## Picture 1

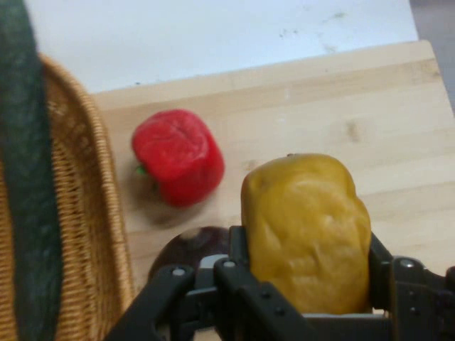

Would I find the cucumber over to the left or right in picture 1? Left
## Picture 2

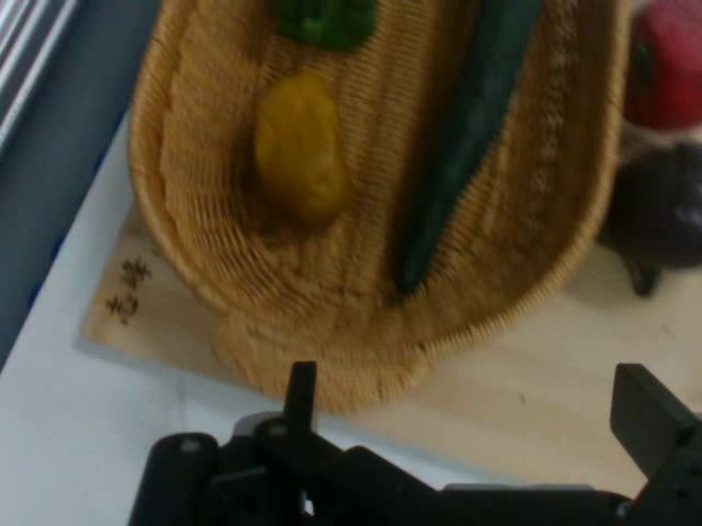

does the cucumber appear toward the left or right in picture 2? Right
